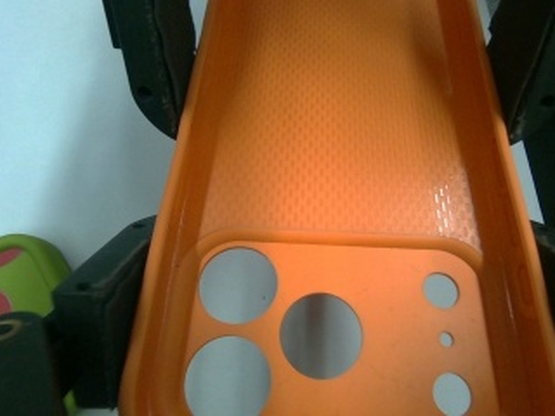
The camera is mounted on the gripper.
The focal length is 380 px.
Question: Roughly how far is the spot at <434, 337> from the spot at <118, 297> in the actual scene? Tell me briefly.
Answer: My estimate is 0.057 m.

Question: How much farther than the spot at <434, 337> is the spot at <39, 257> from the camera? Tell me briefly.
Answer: The gap is 0.083 m.

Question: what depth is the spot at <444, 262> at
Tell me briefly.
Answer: That's 0.076 m.

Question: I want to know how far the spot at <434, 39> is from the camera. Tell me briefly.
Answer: About 0.101 m from the camera.

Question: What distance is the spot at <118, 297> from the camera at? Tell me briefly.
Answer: It's about 0.062 m away.

